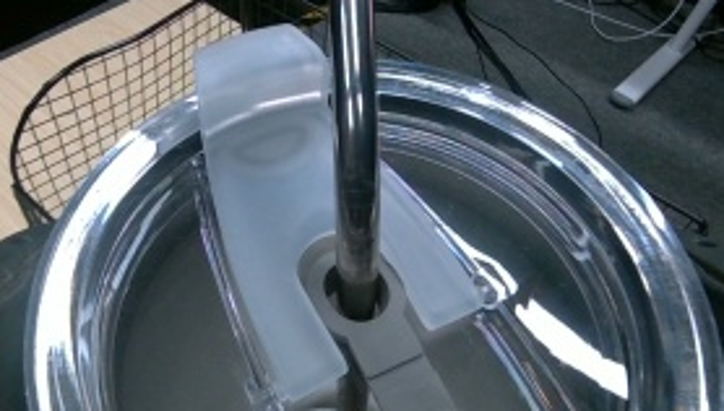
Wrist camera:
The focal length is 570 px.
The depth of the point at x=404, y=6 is 1.8 m.
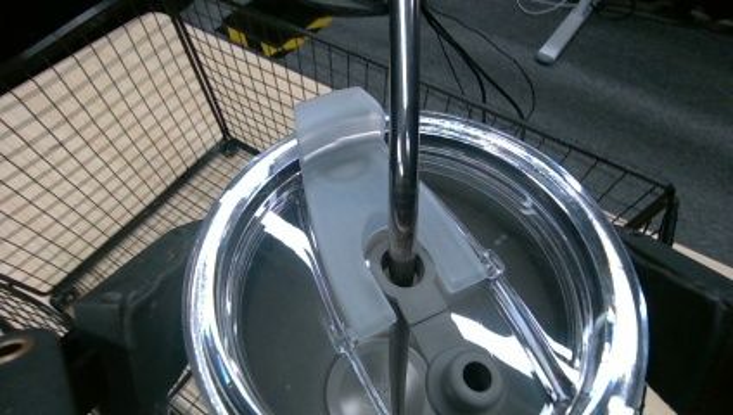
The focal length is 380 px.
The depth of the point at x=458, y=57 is 1.4 m.
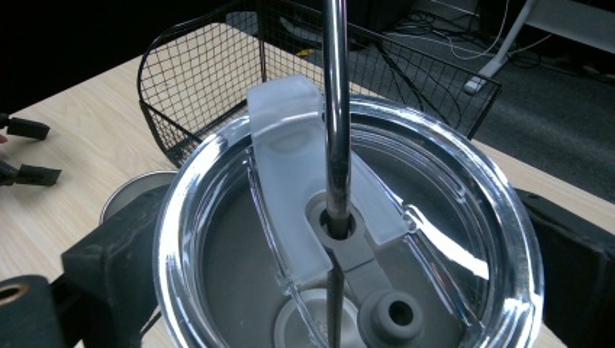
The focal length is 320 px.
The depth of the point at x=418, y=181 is 0.1 m.
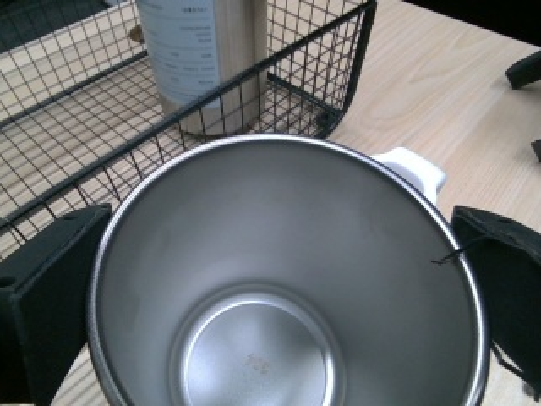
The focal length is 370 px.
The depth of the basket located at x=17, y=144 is 0.3 m.
